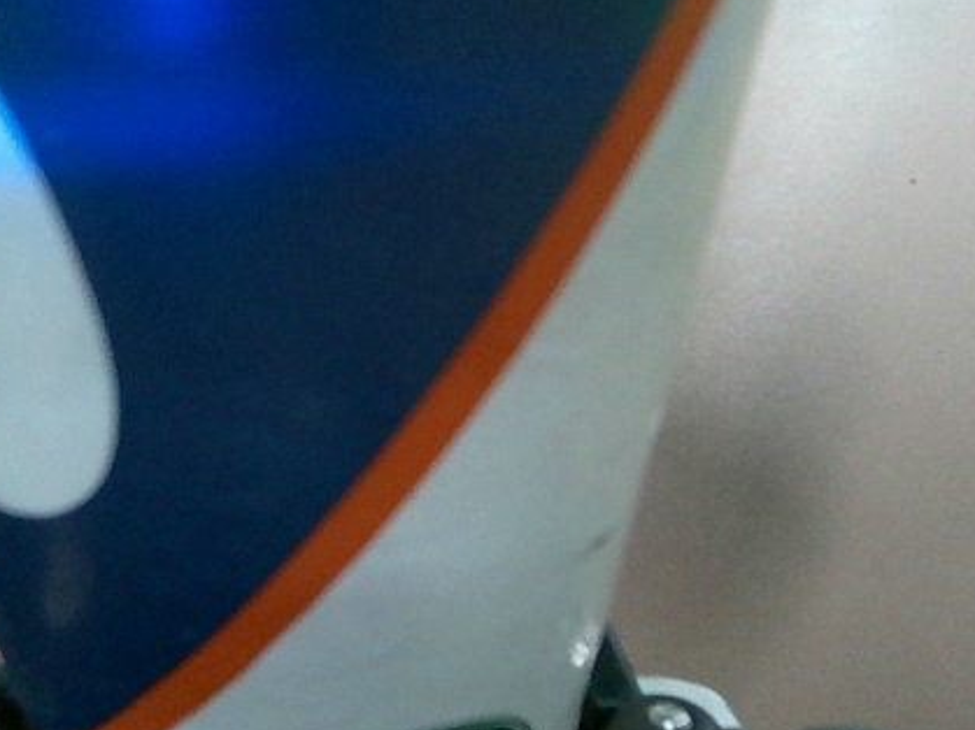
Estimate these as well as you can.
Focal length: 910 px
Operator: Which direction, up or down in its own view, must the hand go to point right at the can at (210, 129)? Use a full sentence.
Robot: Per the wrist feed, pointing the jaws at the can at (210, 129) needs a move up.
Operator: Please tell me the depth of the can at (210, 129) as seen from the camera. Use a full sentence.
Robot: The can at (210, 129) has a depth from the camera of 4 centimetres.
